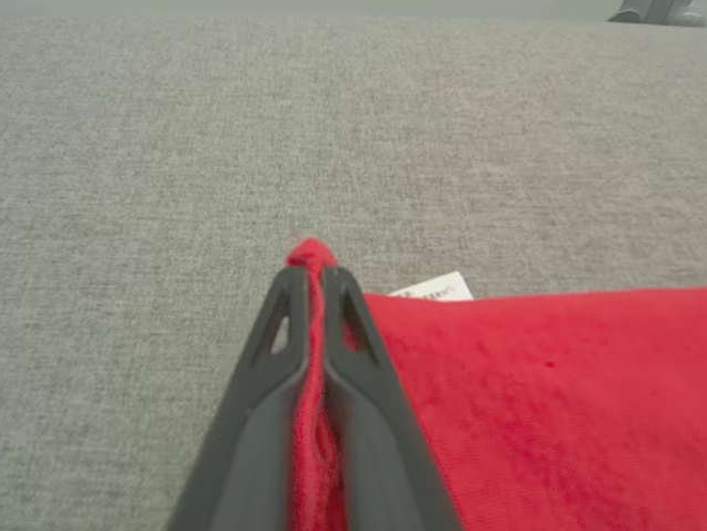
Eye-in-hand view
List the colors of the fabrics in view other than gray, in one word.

Red

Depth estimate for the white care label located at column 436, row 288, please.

Somewhere near 5.6 inches.

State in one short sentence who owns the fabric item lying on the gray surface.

I can't tell who owns it from the photo.

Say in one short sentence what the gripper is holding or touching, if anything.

The gripper is pinching a fold of red fabric between its fingers.

